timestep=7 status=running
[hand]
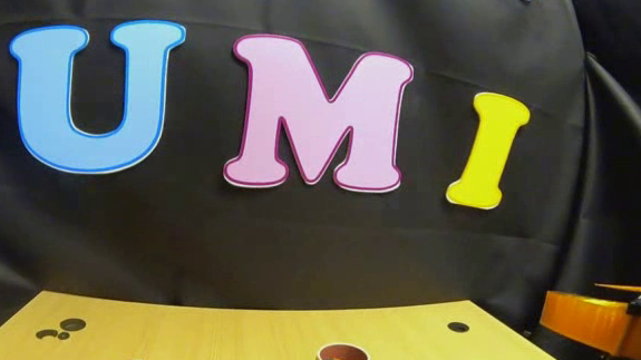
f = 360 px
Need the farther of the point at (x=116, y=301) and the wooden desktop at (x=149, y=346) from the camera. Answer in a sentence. Of the point at (x=116, y=301) and the wooden desktop at (x=149, y=346), the camera is farther from the point at (x=116, y=301).
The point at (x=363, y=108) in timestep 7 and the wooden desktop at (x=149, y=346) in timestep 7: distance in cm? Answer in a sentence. The actual distance between the point at (x=363, y=108) in timestep 7 and the wooden desktop at (x=149, y=346) in timestep 7 is close to 63.1cm.
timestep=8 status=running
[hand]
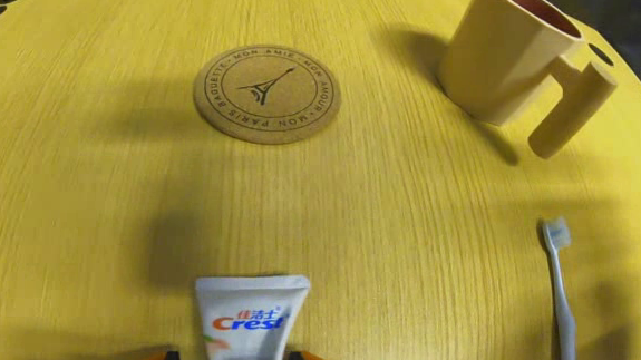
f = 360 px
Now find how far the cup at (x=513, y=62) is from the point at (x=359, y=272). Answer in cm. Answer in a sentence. The Euclidean distance from the point at (x=359, y=272) to the cup at (x=513, y=62) measures 16.4cm.
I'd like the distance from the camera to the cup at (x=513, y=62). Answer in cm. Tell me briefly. The cup at (x=513, y=62) appears at a camera distance of 18.3cm.
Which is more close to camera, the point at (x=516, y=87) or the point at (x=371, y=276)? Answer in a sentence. In the depth comparison of the point at (x=516, y=87) and the point at (x=371, y=276), the closer one is the point at (x=371, y=276).
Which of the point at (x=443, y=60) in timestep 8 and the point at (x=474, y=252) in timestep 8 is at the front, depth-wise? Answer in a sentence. Looking at the point at (x=443, y=60) in timestep 8 and the point at (x=474, y=252) in timestep 8, the camera sits closer to the point at (x=474, y=252) in timestep 8.
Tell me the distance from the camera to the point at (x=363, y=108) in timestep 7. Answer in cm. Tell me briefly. The depth of the point at (x=363, y=108) in timestep 7 is 67.2cm.
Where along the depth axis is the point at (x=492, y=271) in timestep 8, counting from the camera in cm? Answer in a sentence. Looking through the camera, the point at (x=492, y=271) in timestep 8 is about 17.6cm away.
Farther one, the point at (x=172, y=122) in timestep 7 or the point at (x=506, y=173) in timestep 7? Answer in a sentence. Comparing how far the point at (x=172, y=122) in timestep 7 and the point at (x=506, y=173) in timestep 7 are from the camera, the farther is the point at (x=506, y=173) in timestep 7.
